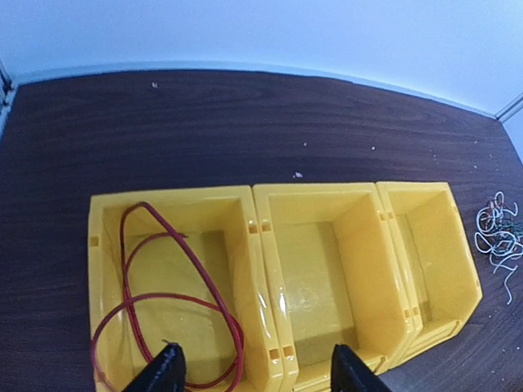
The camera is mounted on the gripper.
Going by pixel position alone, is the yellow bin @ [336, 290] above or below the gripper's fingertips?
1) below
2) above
2)
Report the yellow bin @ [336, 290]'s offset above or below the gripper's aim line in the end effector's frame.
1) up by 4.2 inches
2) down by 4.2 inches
2)
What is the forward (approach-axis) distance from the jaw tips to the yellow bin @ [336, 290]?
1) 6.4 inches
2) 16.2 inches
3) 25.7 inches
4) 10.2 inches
1)
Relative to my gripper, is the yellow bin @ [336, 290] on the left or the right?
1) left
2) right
2)
